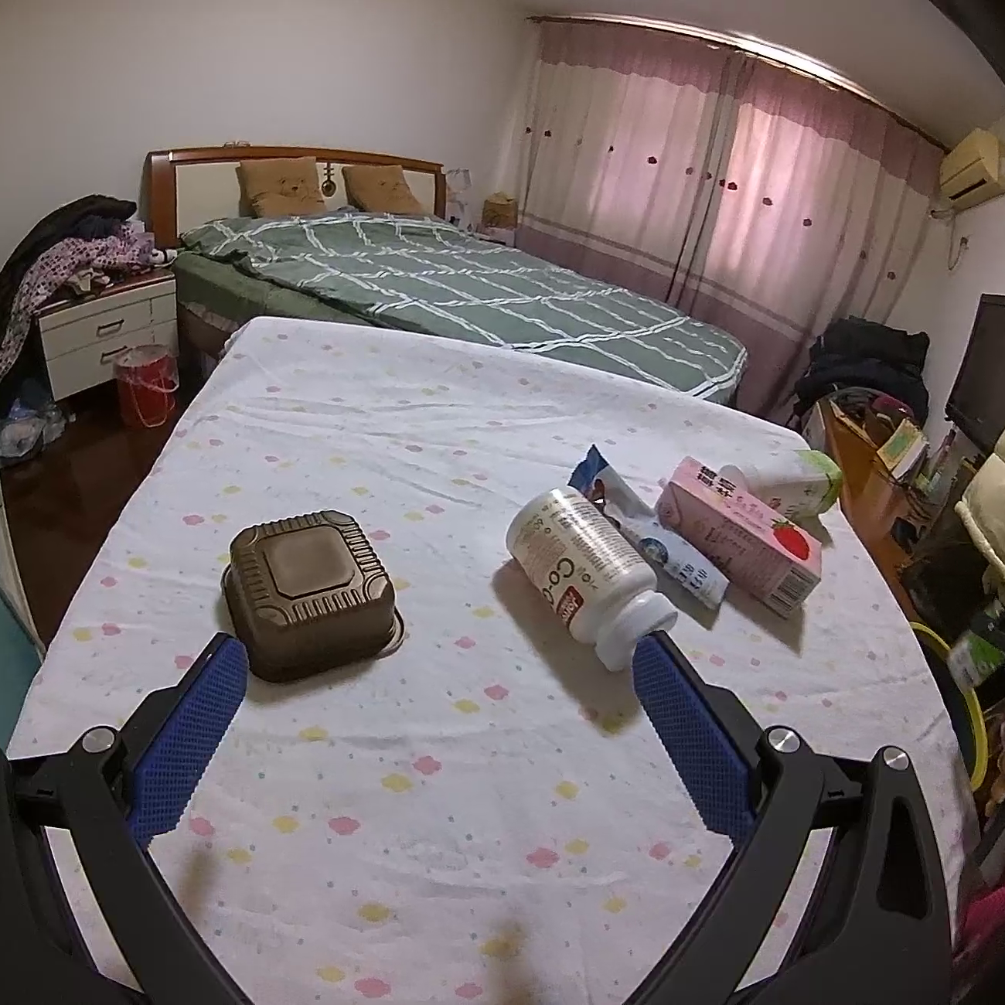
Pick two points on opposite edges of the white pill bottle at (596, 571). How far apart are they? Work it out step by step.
Physical size ≈ 4.6 cm
Edge pixels: (551, 609), (630, 543)
Size in pixels = √((630 − 551)² + (609 − 543)²) = 103 px
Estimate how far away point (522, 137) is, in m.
2.68
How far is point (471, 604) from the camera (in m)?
0.22
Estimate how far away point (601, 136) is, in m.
2.33
